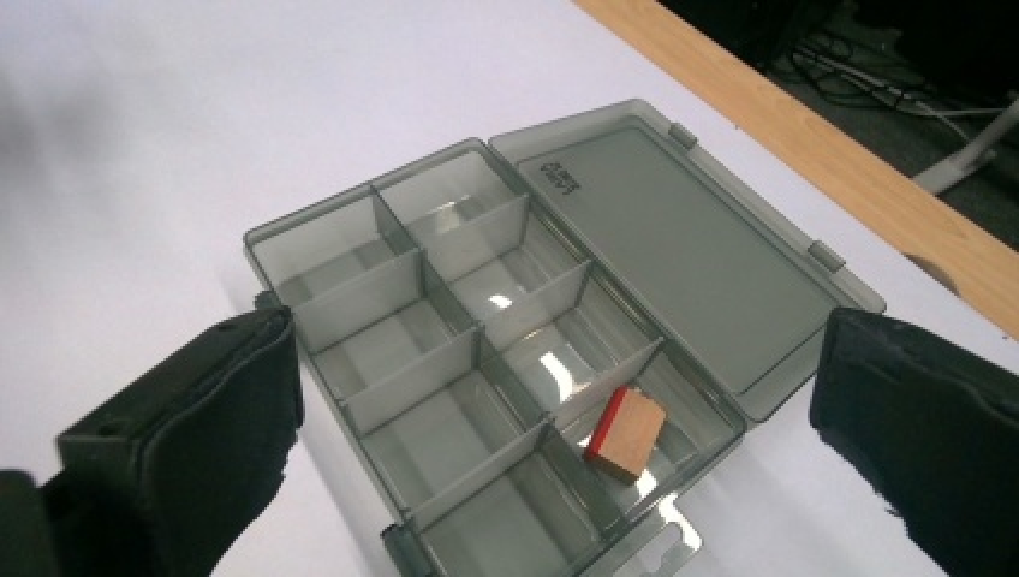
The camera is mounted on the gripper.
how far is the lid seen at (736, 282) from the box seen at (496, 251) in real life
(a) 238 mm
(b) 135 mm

(b)

